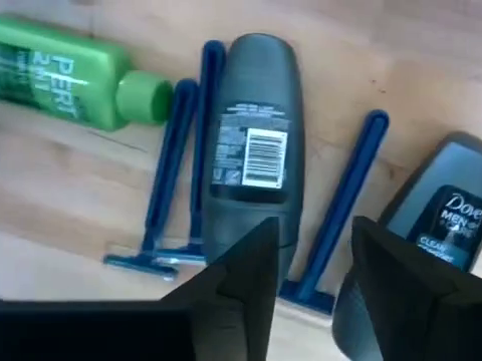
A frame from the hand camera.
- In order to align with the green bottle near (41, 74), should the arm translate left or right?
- I'm going with left.
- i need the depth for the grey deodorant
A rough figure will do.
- 131 millimeters from the camera.
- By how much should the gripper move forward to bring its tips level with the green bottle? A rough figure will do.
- 46 millimeters in the pointing direction.
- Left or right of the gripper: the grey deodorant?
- I'm going with right.
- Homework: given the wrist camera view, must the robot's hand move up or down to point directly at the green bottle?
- Direction: up.
